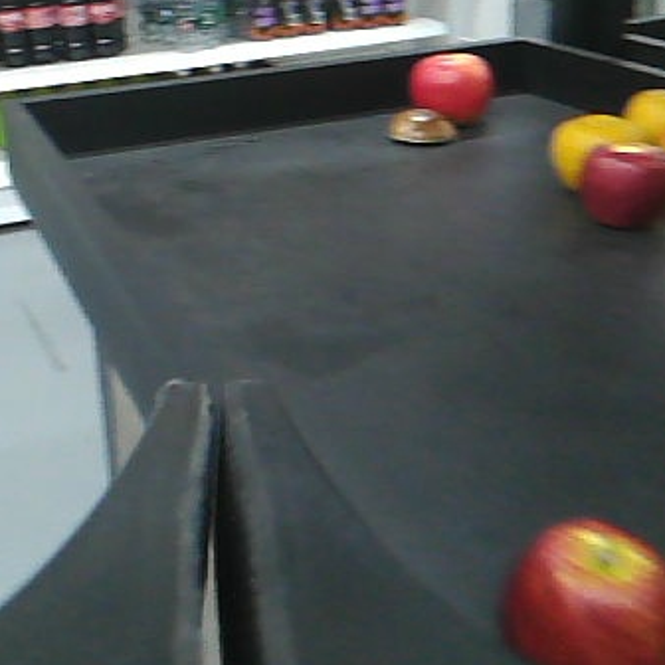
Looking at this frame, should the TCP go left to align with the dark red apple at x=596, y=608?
No
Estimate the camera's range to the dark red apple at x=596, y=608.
Around 37.3 cm.
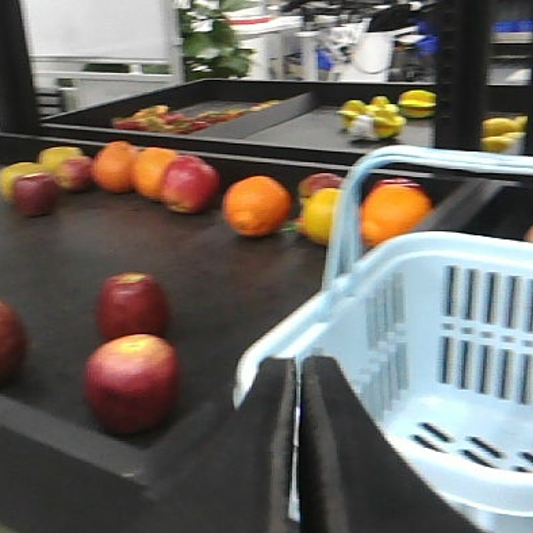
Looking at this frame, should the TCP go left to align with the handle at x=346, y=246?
No
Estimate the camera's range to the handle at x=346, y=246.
Around 46.5 cm.
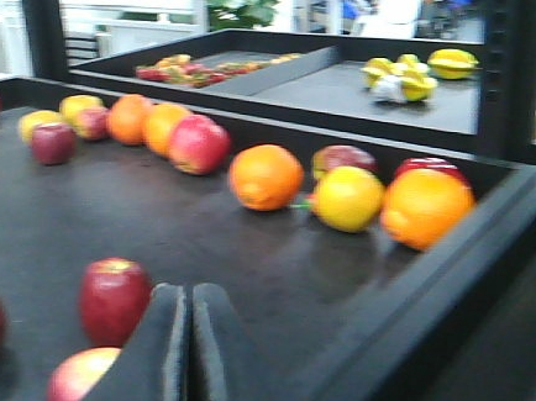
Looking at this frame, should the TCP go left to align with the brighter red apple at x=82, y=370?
Yes
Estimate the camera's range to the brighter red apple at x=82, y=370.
Around 43.7 cm.
